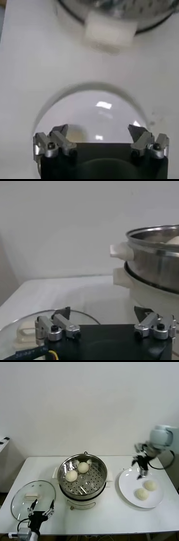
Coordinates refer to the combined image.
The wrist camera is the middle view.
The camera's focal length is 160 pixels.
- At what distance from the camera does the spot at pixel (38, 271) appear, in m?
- 0.709 meters
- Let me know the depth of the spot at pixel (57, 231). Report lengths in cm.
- 64.5 centimeters
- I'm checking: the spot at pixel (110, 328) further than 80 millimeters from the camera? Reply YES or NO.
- YES
